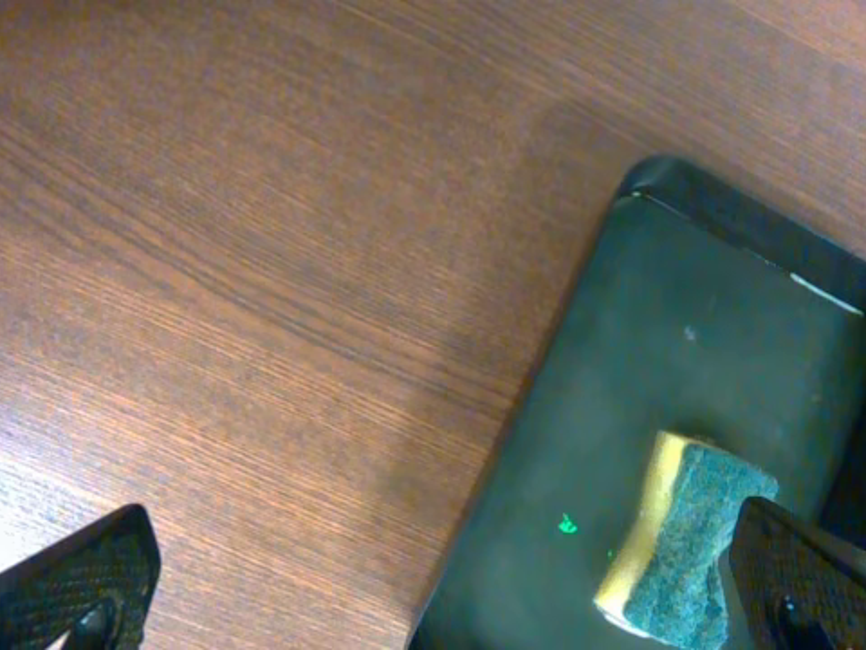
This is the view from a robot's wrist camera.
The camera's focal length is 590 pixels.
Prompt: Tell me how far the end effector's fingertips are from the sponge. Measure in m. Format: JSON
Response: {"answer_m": 0.215}

